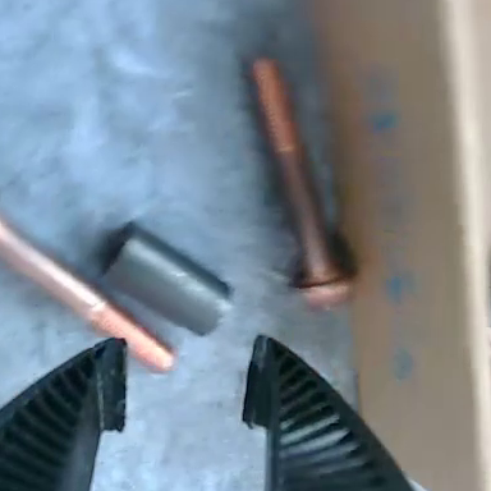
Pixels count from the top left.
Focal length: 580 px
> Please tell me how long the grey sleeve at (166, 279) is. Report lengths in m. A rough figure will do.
0.03 m.
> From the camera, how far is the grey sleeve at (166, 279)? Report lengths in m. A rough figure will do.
0.15 m.
